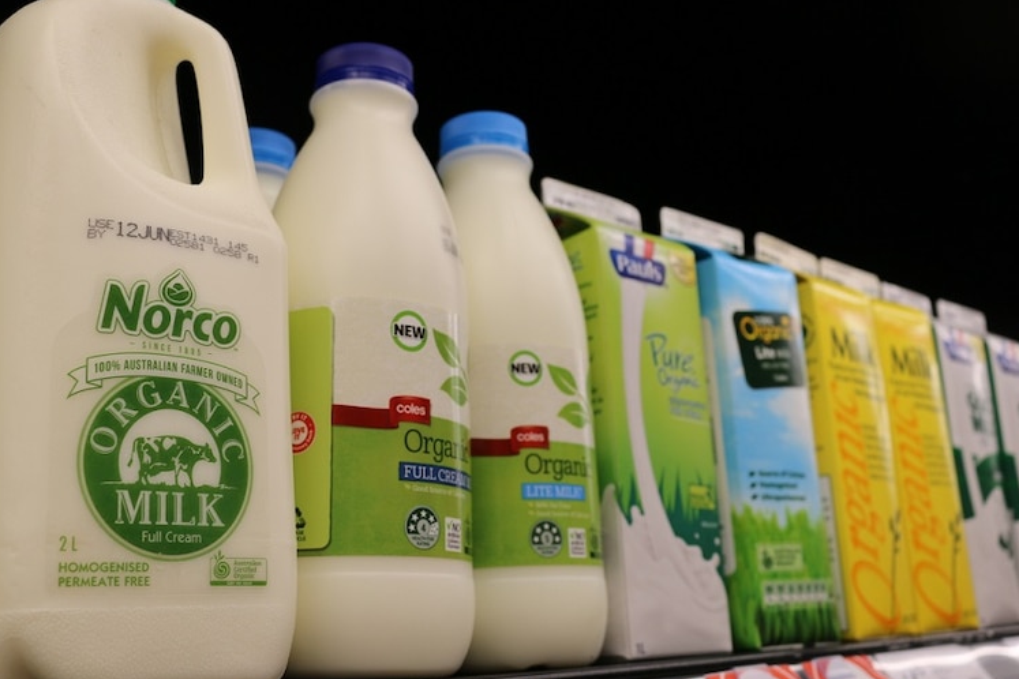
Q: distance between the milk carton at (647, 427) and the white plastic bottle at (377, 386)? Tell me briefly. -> That's roughly 182 mm.
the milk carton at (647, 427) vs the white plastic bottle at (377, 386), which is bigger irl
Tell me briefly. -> It'd be the white plastic bottle.
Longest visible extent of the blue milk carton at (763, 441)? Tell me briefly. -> It's about 220 mm long.
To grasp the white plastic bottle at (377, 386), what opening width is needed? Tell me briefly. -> My estimate is 69 mm.
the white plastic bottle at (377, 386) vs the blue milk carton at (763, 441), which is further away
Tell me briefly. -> I think the blue milk carton.
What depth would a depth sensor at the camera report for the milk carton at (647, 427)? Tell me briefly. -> The depth is 806 mm.
